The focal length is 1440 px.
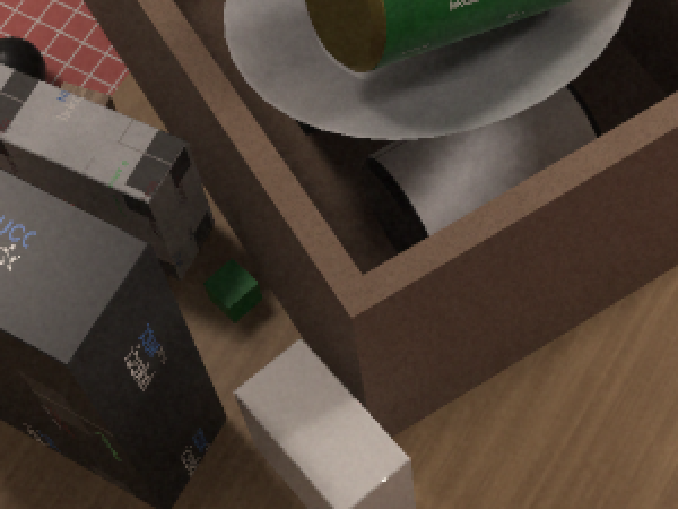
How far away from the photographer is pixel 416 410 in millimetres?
731

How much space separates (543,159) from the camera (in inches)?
28.73

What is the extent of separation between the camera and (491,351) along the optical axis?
0.72 metres

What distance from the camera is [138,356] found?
606 mm

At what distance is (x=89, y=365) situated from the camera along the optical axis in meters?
0.56

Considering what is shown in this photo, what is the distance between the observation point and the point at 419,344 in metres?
0.66
